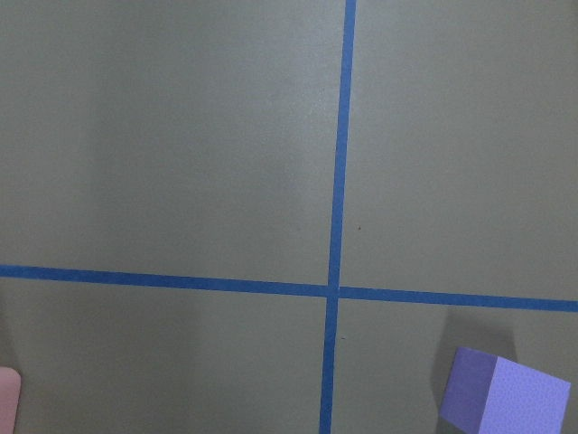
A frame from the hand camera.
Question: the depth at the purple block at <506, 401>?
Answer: About 0.302 m.

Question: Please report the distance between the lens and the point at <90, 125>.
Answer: About 0.360 m.

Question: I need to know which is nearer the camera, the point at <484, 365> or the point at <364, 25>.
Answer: The point at <484, 365>.

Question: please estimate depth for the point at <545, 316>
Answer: About 0.376 m.

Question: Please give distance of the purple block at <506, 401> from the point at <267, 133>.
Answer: About 0.283 m.

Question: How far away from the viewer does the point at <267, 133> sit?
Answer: About 0.374 m.

